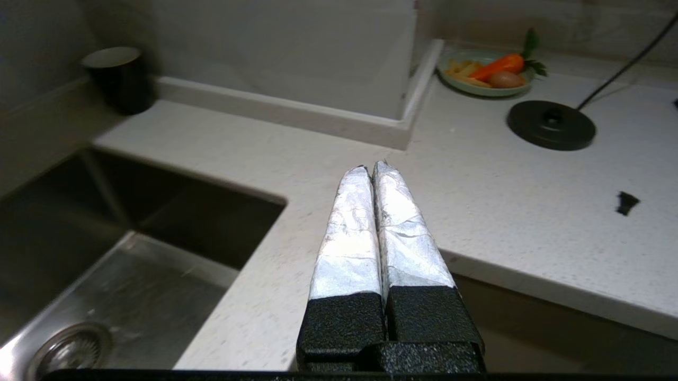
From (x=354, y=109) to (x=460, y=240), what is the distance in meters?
0.266

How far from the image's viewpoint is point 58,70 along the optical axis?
1.812 ft

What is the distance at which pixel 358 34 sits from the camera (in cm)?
47.3

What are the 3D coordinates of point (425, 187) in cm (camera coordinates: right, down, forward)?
(12.3, -1.2, 49.4)

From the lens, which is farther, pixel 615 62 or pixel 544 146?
pixel 615 62

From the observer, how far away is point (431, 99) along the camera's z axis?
67.2cm

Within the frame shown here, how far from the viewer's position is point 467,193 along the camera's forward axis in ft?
1.581

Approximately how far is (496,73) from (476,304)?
1.514 feet

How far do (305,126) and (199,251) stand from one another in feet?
0.978

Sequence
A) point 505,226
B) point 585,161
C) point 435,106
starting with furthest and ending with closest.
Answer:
point 435,106 → point 585,161 → point 505,226

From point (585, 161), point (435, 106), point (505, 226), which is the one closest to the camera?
point (505, 226)

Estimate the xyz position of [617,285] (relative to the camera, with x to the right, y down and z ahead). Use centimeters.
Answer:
(30.6, 9.9, 37.7)

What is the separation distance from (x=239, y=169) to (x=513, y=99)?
53.2 centimetres

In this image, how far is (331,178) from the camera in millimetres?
509

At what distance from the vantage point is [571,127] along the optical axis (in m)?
0.577

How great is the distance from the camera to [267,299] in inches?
14.61

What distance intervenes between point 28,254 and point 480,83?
2.698 feet

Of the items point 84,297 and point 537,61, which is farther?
point 537,61

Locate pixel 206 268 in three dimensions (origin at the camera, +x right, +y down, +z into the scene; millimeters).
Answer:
(-241, 132, 621)

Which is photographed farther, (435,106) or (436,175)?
(435,106)

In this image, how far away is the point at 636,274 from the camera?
38.7cm

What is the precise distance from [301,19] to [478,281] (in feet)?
1.405

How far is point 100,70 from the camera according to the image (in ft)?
1.786
